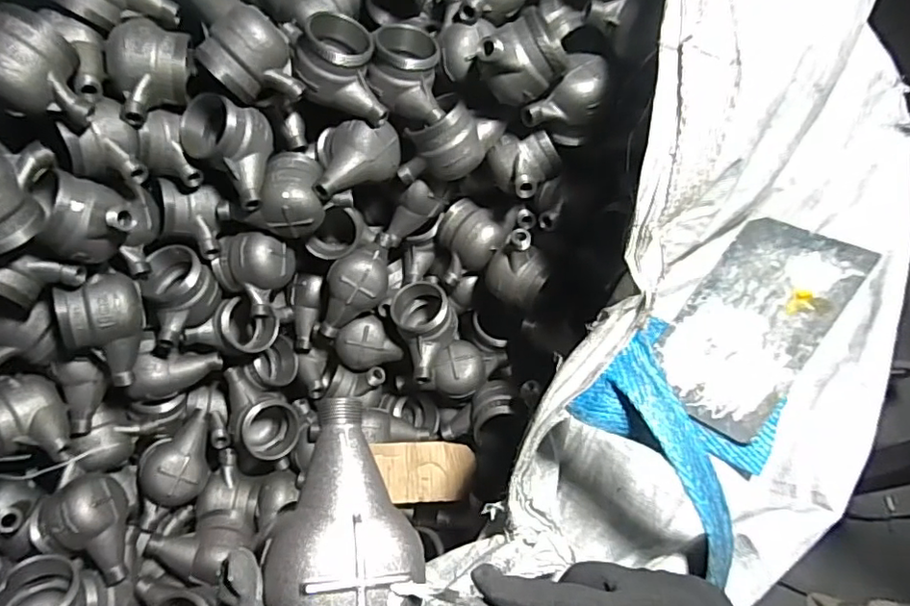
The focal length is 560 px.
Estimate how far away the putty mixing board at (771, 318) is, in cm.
56.9
